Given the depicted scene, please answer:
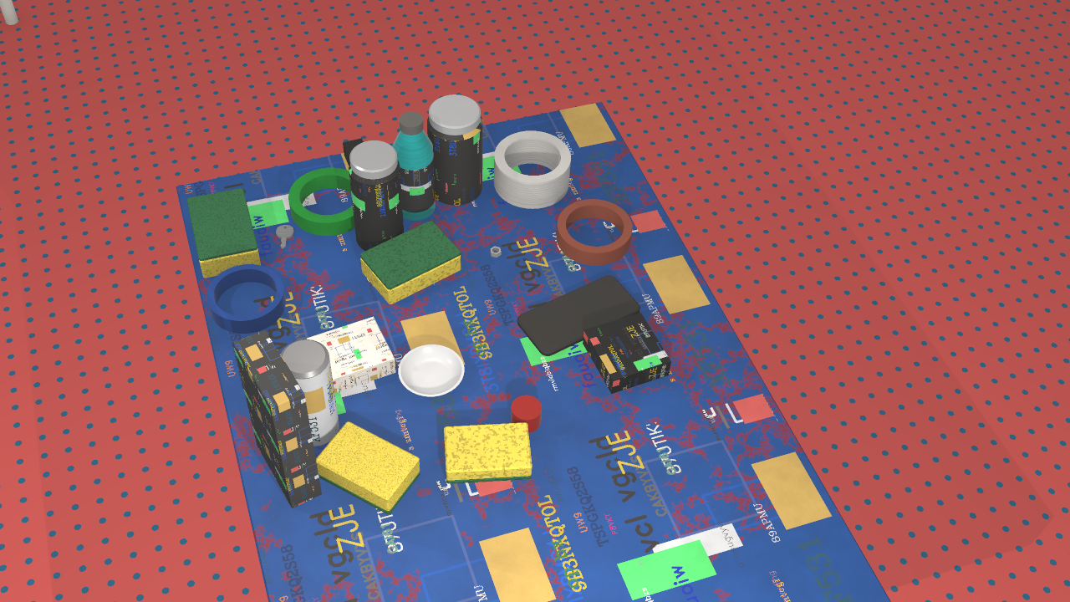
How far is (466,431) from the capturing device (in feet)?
4.526

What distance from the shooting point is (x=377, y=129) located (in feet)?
8.689

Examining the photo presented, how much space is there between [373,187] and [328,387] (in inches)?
11.23

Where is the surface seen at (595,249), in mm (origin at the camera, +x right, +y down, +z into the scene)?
(78, -66, 1573)

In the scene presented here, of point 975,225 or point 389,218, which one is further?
point 975,225

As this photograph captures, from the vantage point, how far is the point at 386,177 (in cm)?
149.0

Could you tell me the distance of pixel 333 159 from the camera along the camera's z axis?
170.1 cm

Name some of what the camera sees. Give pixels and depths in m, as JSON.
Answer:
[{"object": "jar", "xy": [375, 193], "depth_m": 1.497}]

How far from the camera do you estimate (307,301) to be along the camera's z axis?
5.019ft

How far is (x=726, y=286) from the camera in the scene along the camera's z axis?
2.386 m

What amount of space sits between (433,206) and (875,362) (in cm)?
102.8

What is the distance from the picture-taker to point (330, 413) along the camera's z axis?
135.7 centimetres

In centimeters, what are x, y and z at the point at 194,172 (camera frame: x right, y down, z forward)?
(-70.4, -26.5, 253.9)

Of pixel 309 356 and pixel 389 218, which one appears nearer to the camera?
pixel 309 356

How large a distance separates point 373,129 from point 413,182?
111.0cm

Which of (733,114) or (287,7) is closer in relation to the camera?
(733,114)

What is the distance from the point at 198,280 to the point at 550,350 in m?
0.455

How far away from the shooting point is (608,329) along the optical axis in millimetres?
1482
